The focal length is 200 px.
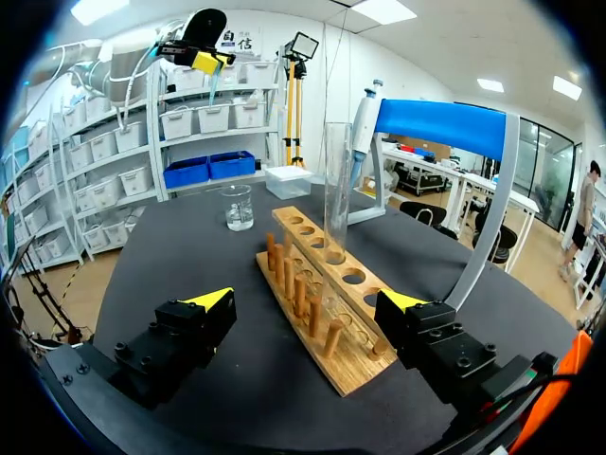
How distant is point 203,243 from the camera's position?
356mm

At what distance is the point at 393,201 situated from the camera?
8.601 ft

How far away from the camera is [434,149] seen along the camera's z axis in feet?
8.37

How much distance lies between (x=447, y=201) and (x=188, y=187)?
3676 mm

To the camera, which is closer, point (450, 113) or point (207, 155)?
point (450, 113)

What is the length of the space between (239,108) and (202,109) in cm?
32.0

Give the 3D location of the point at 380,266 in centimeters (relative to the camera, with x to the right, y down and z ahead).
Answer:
(11.9, 7.4, 30.5)

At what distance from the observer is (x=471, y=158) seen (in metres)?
3.92

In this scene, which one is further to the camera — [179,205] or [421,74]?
[421,74]

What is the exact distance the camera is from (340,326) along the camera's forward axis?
135mm

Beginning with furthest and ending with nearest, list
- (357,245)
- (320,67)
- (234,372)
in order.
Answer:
(320,67) > (357,245) > (234,372)

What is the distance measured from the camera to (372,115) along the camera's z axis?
11.67 inches

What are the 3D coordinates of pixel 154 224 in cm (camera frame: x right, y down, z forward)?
(-40.0, 0.7, 41.4)

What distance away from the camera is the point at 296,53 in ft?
4.07

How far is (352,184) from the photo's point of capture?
0.35m

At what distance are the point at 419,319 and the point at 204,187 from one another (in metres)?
2.21

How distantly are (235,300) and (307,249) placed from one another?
0.417 ft

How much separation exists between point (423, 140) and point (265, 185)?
295.4 cm

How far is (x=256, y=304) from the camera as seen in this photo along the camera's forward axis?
0.24 metres

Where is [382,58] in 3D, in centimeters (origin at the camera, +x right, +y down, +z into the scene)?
(126.7, -275.2, 235.4)

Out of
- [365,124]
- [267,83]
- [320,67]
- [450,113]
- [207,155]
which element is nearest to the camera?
[450,113]

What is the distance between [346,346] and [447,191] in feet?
14.05

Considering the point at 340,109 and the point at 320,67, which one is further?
the point at 340,109
